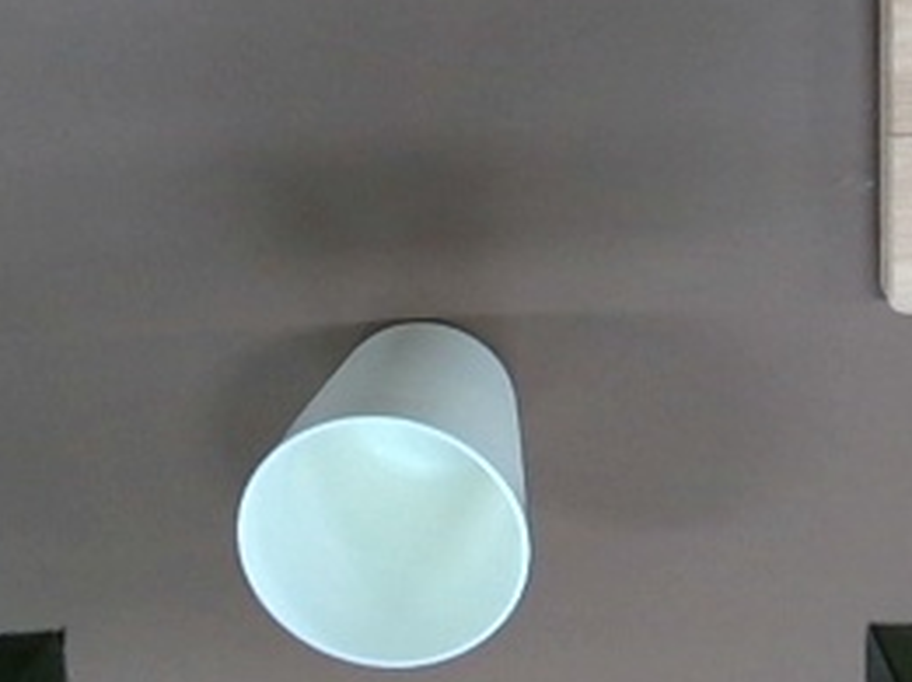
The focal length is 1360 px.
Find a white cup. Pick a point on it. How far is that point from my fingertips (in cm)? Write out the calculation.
Where the fingertips would meet: pixel (467, 648), depth ≈ 16.4 cm
White cup: pixel (382, 519), depth ≈ 40.4 cm
Forward = object depth - fingertip depth = 40.4 - 16.4 = 24.0 cm
Right of the fingertips ≈ -4.1 cm
Down from the fingertips ≈ 4.9 cm
Total distance = √(forward² + right² + down²) = √(24.0² + (-4.1)² + 4.9²) = 24.8 cm
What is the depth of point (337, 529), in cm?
39.4
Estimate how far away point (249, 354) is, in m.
0.427
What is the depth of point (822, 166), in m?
0.398
